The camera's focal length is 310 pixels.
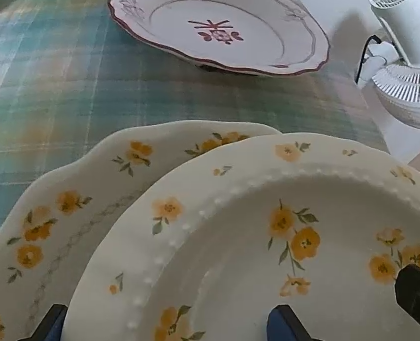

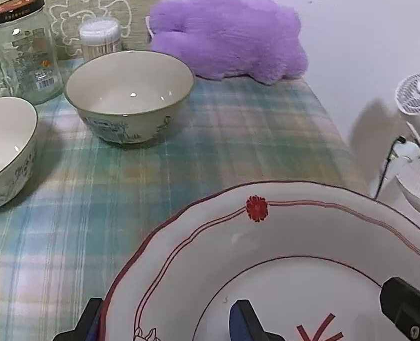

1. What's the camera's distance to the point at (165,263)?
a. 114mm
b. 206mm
a
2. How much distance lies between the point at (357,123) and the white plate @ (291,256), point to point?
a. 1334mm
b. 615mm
b
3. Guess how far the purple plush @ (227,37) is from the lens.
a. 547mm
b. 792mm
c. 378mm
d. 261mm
c
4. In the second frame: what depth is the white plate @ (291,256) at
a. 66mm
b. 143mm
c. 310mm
b
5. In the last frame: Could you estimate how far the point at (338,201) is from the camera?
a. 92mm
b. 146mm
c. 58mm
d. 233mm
b
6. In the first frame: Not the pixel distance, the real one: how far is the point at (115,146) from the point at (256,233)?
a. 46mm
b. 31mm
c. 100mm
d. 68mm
d
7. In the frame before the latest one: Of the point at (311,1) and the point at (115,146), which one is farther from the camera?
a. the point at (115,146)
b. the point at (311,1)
b
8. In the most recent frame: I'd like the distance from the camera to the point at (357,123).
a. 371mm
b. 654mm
b
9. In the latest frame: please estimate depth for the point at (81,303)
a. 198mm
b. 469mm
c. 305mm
a
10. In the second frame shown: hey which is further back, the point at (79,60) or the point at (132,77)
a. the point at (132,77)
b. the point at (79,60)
b
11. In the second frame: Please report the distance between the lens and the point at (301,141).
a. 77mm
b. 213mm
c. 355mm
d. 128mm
c
